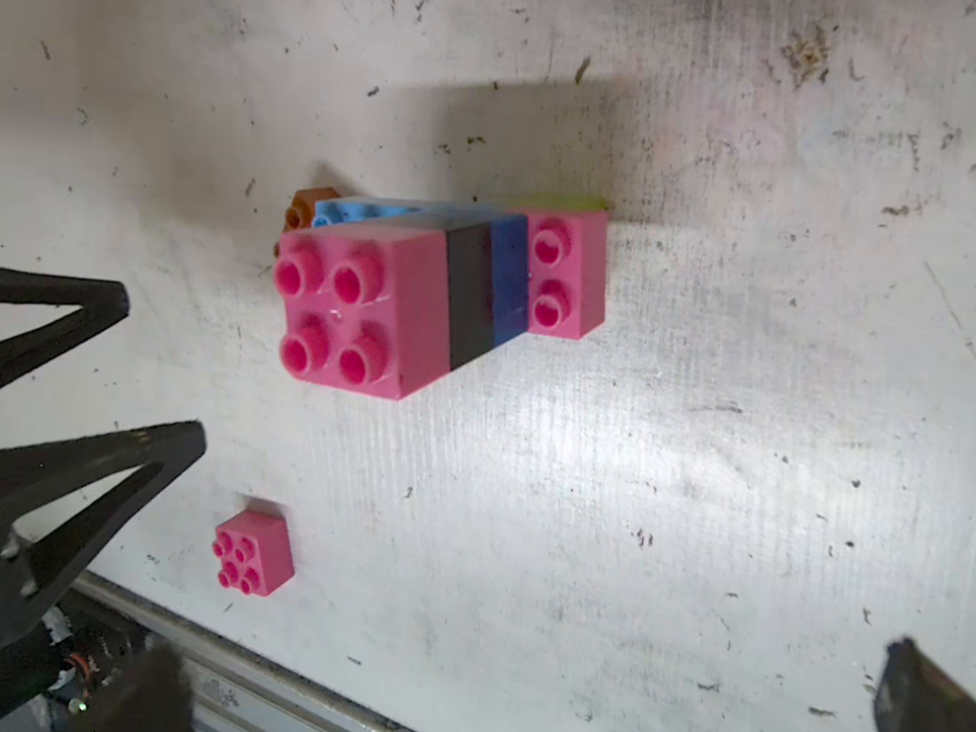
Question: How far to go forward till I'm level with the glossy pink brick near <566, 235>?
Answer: 10.8 centimeters along the approach axis.

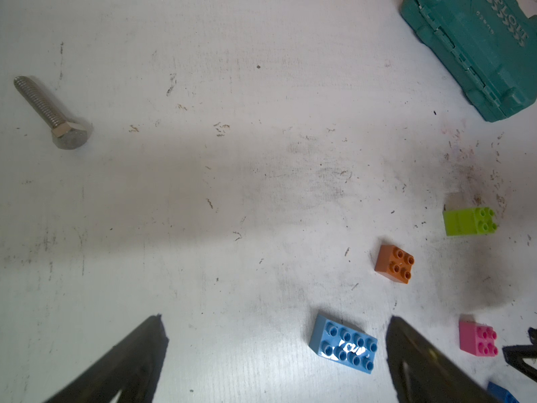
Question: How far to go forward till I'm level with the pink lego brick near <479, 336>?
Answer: 11.4 centimeters along the approach axis.

